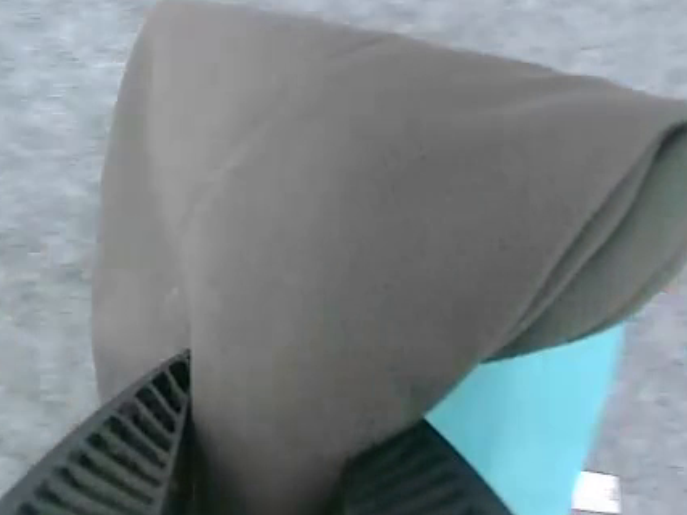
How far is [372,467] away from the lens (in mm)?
101

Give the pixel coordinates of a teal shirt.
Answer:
(530, 411)

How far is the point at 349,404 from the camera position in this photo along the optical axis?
11.0cm

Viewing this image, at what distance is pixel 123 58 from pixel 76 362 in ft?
0.416

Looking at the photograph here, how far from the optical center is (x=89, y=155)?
28.6cm

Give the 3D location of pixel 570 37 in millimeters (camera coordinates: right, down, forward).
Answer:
(115, -112, 374)

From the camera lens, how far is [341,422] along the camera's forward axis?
0.110m

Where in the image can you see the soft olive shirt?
(394,177)

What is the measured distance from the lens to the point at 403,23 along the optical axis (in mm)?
346

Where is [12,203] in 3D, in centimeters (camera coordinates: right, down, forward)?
(-12.7, -2.1, 27.3)

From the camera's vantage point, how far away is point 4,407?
10.06 inches

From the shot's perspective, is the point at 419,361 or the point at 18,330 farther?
the point at 18,330

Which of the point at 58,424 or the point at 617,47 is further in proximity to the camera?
the point at 617,47

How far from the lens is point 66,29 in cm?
29.5

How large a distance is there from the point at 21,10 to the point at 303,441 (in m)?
0.255

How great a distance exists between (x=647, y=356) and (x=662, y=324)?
1.8cm

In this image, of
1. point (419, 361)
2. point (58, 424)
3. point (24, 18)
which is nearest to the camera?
point (419, 361)

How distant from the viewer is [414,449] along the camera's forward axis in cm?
10.4

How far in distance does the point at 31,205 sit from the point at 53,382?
6.8 cm
